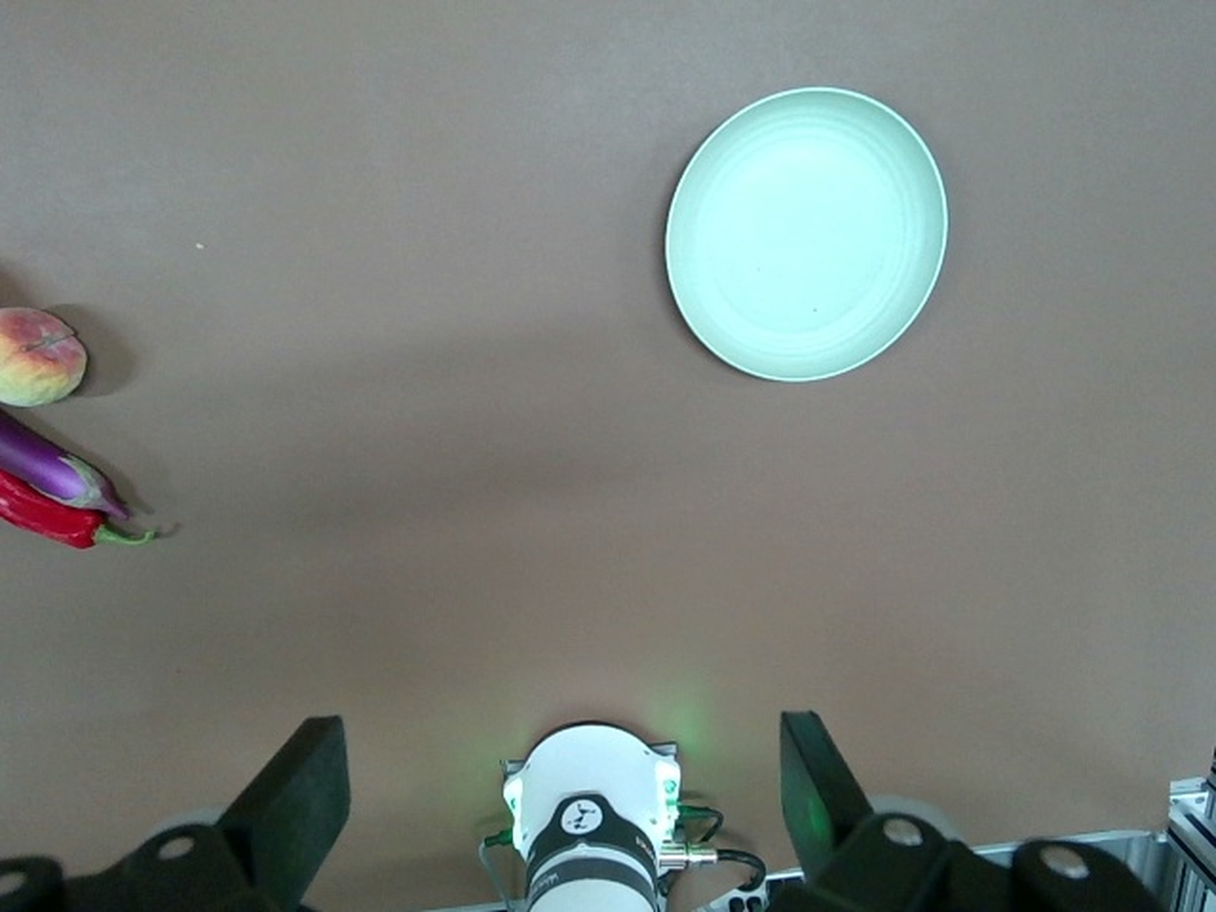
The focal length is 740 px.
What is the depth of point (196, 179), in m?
0.575
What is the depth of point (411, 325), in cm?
61.6
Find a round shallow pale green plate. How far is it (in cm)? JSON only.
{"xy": [806, 232], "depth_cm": 58.9}
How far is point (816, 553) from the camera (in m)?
0.694
